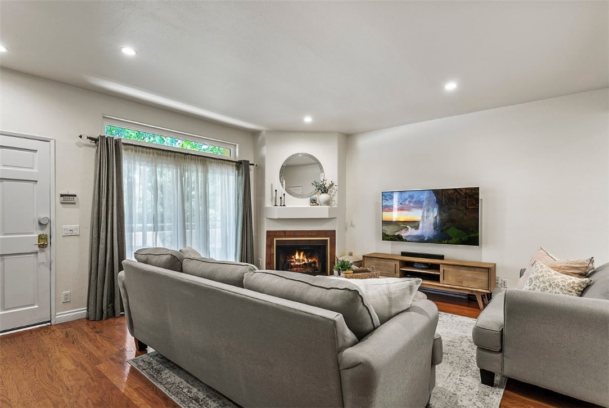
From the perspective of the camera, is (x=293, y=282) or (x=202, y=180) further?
(x=202, y=180)

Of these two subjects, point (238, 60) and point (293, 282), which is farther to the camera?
point (238, 60)

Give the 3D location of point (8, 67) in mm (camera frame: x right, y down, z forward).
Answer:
(-2905, -1336, 3000)

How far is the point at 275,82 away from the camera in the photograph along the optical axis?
3303 millimetres

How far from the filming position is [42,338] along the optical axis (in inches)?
113

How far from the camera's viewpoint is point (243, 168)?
203 inches

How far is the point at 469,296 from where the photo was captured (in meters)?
4.30

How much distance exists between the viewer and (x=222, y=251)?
4930 mm

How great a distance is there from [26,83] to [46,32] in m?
1.11

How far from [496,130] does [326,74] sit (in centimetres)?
258

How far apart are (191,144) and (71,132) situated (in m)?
1.56

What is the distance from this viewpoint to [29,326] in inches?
123

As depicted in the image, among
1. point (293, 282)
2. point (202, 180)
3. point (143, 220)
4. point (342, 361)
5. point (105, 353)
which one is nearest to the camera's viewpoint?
point (342, 361)

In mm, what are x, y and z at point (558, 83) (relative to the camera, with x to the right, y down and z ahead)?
(2735, -1295, 3287)

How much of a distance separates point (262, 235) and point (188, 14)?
372 cm

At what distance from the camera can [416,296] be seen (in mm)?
2260

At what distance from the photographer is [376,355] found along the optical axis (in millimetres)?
1172

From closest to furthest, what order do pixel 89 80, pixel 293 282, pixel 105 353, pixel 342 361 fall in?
pixel 342 361 < pixel 293 282 < pixel 105 353 < pixel 89 80

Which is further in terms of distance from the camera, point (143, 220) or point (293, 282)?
point (143, 220)

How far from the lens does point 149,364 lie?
234 cm

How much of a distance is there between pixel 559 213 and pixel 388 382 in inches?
147

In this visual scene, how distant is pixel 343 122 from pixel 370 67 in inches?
73.7

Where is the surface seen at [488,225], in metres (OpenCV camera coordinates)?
(2.51, 0.30, 4.15)
